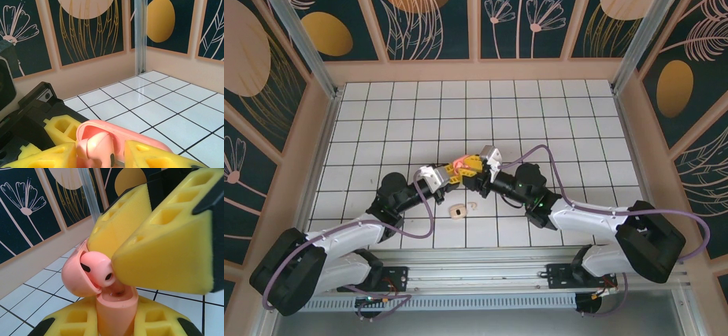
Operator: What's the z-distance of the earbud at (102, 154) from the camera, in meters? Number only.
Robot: 0.089
